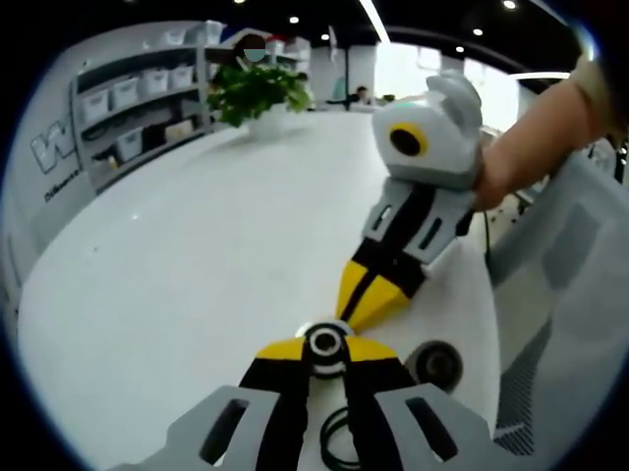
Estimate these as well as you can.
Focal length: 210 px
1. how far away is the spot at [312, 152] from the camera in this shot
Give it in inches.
I'd estimate 19.2 in.
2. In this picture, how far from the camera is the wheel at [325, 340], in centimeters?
About 12.5 cm from the camera.
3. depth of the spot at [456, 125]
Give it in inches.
Close to 3.8 in.
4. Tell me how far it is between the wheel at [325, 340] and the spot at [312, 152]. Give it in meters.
It comes to 0.462 m.
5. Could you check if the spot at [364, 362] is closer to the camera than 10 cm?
yes
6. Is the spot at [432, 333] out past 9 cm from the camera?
yes
